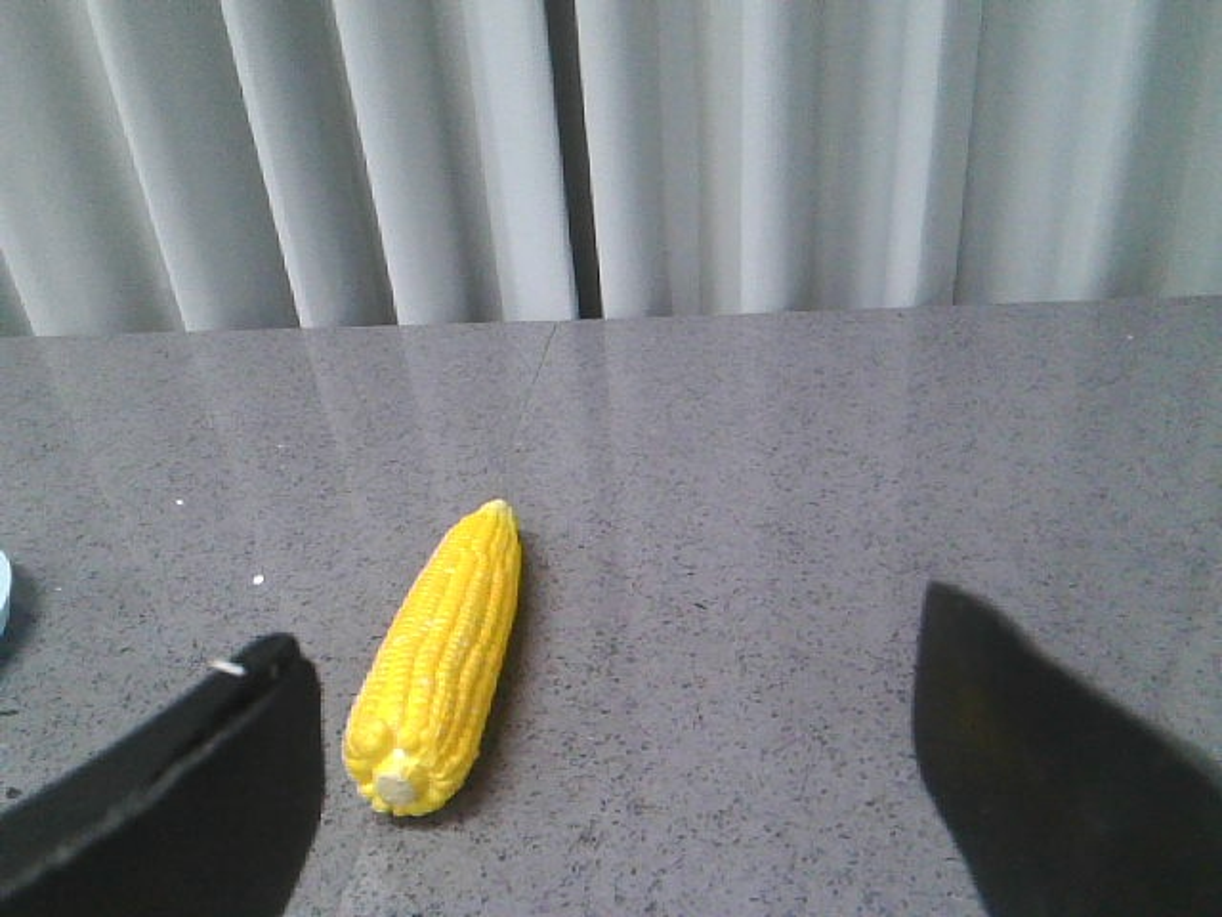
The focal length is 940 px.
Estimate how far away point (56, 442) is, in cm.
65.5
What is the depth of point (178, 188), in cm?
76.0
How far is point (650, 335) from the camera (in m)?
0.737
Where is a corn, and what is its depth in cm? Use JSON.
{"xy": [443, 656], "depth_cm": 36.5}
